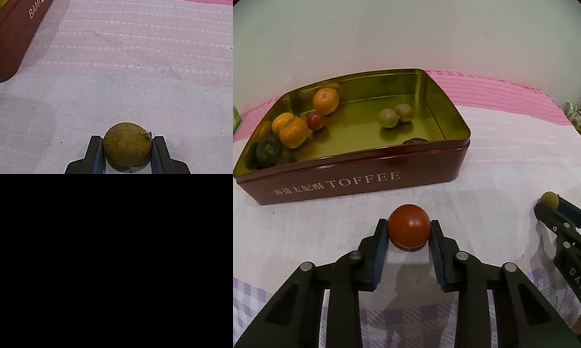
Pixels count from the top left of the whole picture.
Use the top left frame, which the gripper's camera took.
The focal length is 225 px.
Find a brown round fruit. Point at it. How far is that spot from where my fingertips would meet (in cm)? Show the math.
Where the fingertips would meet: at (129, 148), depth ≈ 12.9 cm
Brown round fruit: at (127, 144), depth ≈ 11.0 cm
Ahead = object depth − fingertip depth = 11.0 − 12.9 = -1.9 cm
Right of the fingertips ≈ -0.1 cm
Down from the fingertips ≈ -0.8 cm
Total distance = √(ahead² + right² + down²) = √((-1.9)² + (-0.1)² + (-0.8)²) = 2.1 cm
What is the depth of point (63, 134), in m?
0.135
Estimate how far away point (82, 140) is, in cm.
13.3
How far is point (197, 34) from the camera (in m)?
0.200
